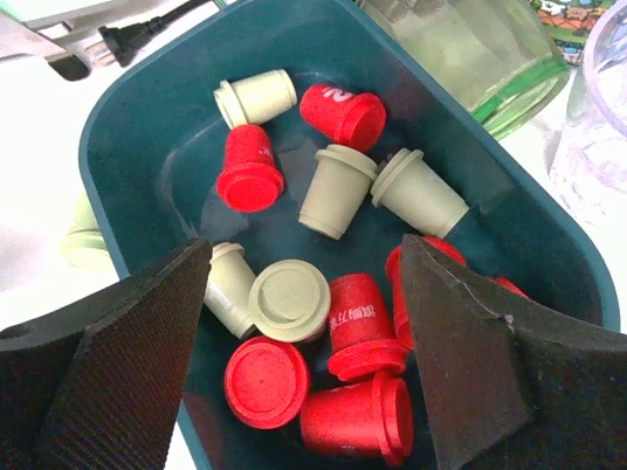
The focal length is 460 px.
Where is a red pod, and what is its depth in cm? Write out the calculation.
Location: (250, 181)
Edges: (250, 125), (250, 211)
Size in the image = 211 - 125 = 86 px
Actual size: about 4.8 cm
Depth = focal length * actual size / size in the image = 460 * 4.8 / 86 = 25.7 cm
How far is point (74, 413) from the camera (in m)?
0.066
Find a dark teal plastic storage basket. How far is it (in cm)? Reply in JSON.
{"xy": [154, 133], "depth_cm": 28.0}
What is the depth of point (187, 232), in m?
0.277
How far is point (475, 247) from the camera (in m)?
0.237
